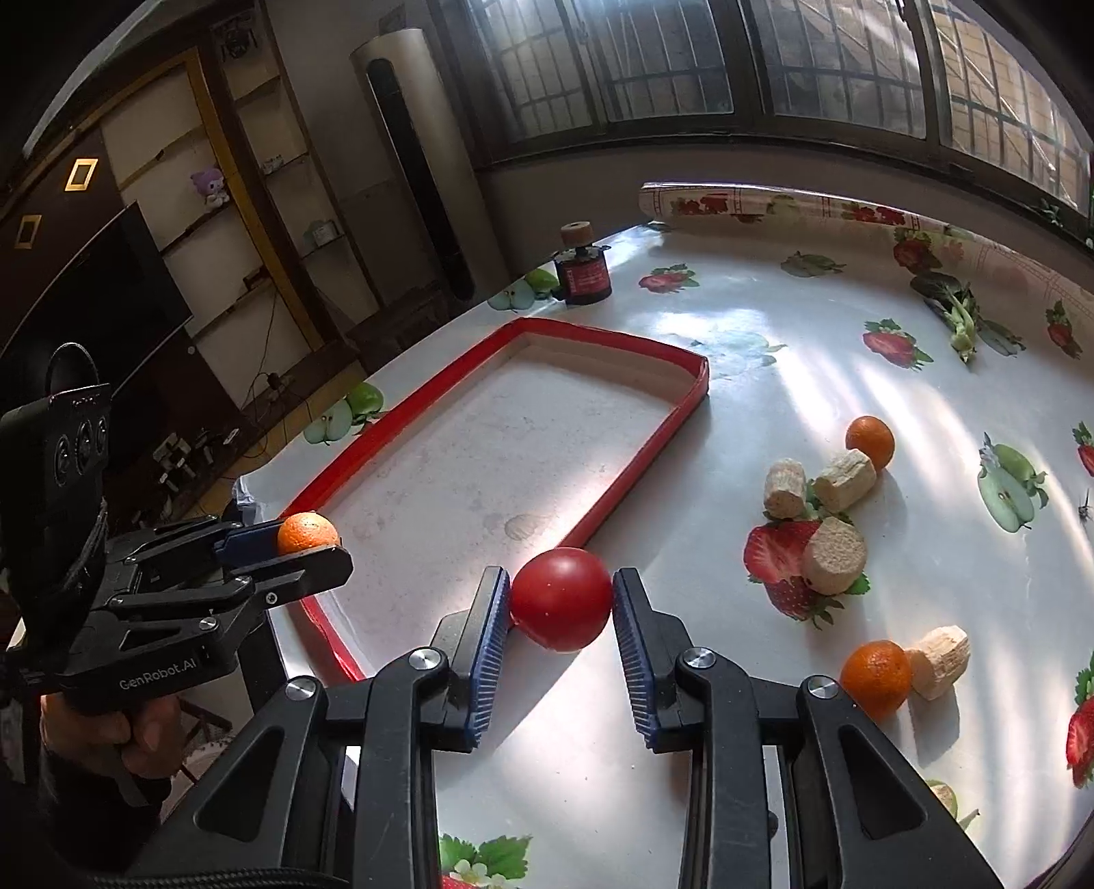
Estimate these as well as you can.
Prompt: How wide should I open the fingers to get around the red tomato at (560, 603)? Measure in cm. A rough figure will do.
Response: Around 3 cm across.

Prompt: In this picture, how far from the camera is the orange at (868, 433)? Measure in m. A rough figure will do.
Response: 0.20 m.

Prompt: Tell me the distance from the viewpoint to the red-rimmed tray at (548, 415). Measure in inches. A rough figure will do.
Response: 13 in or so.

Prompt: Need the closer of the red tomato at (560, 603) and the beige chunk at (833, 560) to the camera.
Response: That would be the red tomato.

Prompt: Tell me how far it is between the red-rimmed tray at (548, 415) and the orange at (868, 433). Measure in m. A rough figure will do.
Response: Roughly 0.23 m in a straight line.

